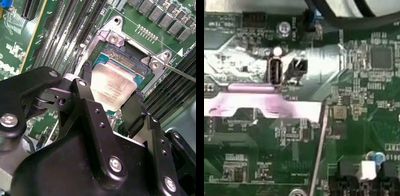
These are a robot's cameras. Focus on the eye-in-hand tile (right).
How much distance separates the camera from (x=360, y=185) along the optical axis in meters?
0.17

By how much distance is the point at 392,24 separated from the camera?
0.21m

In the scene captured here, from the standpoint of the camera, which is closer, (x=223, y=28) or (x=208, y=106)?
(x=208, y=106)

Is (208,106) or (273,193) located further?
(273,193)

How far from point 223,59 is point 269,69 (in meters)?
0.03

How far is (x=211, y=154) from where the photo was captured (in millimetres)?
172

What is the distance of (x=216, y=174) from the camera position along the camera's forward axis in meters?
0.17

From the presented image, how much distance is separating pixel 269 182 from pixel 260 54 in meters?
0.07

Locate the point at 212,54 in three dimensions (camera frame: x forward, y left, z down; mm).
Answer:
(184, 46, -22)

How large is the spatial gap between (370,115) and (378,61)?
0.097 feet

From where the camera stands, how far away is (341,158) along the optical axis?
18.5 centimetres

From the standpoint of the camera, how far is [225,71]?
0.601ft

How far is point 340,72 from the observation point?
0.643 feet

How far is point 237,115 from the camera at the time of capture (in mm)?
179

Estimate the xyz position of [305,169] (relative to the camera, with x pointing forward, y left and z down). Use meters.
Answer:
(0.180, -0.002, 0.036)

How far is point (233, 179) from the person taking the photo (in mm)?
172

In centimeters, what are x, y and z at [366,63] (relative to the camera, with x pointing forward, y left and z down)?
(20.0, -3.3, -1.7)

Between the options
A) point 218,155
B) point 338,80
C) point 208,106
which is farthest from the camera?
point 338,80

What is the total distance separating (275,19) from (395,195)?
0.11m

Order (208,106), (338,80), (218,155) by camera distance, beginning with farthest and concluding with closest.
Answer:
1. (338,80)
2. (218,155)
3. (208,106)

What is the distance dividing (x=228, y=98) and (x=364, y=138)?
3.34 inches
